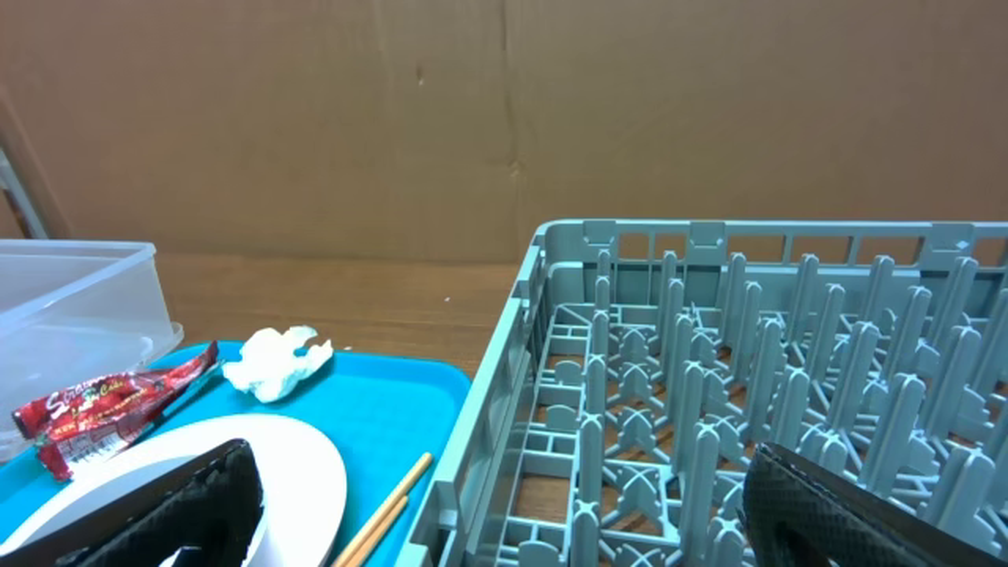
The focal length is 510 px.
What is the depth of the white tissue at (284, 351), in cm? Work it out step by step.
Physical size ≈ 6.9 cm
Edge pixels: (245, 391), (309, 328)
Size in pixels = √((309 - 245)² + (391 - 328)²) = 90 px
Distance = focal length · physical size / size in pixels = 510 · 6.9 / 90 = 39.1 cm
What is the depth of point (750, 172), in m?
0.535
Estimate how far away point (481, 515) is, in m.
0.235
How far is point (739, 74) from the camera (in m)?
0.500
